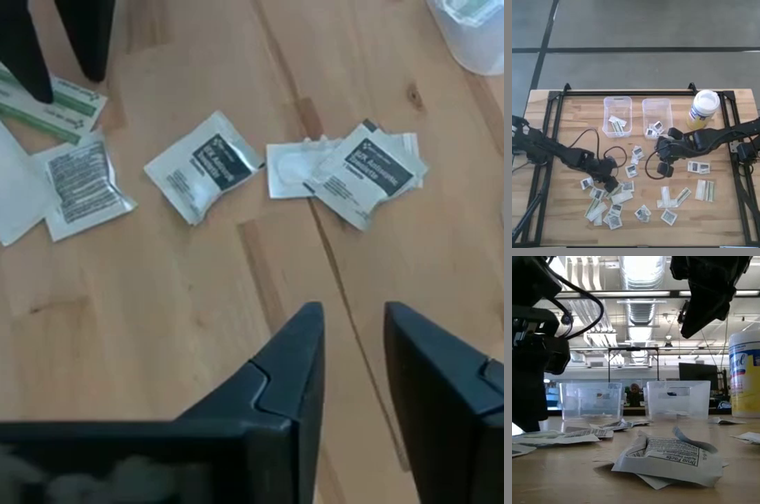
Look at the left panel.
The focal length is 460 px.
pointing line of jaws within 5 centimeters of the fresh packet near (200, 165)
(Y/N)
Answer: N.
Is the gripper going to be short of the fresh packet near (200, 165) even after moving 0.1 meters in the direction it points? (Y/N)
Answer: Y.
